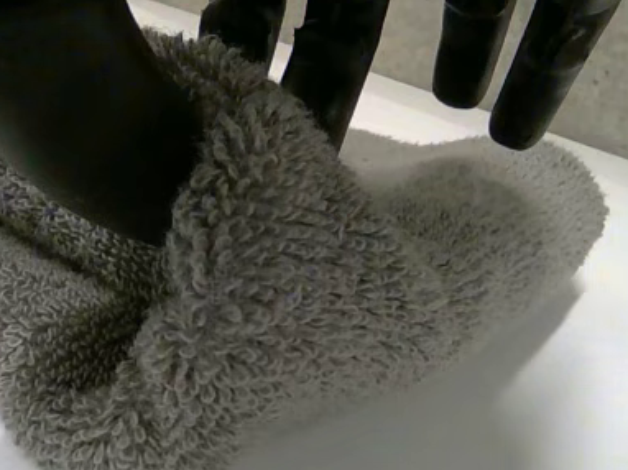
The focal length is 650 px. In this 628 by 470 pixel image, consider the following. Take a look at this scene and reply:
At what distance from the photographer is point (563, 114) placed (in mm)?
654

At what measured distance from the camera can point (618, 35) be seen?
0.619 metres

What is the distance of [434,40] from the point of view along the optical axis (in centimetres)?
70.9

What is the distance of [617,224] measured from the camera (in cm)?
46.4

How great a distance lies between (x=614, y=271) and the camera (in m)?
0.394

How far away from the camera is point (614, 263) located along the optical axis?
40.3cm

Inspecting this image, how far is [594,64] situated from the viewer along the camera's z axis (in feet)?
2.074

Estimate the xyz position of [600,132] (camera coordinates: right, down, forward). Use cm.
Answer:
(26.8, -9.5, 63.9)

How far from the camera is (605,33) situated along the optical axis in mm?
624

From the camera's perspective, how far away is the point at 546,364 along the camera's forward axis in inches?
11.73
